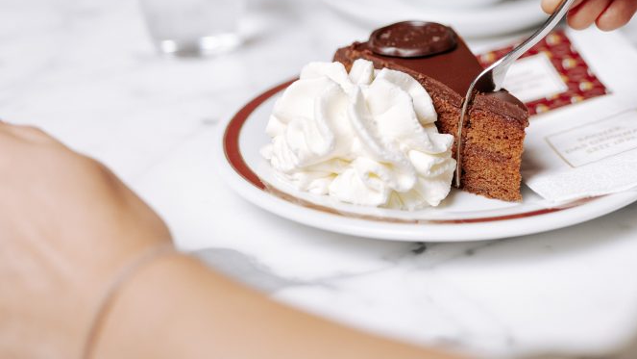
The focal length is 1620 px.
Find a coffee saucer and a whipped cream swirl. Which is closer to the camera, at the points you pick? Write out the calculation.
Coffee saucer: at (387, 6), depth ≈ 93.1 cm
Whipped cream swirl: at (361, 138), depth ≈ 67.5 cm
Compare the depths: 67.5 < 93.1
Closer to the camera: whipped cream swirl
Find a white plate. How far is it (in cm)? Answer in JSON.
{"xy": [393, 221], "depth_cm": 66.4}
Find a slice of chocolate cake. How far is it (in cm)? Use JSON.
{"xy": [449, 95], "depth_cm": 71.2}
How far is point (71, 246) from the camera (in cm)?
59.0
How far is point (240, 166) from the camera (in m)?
0.71
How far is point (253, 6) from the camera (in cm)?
95.6
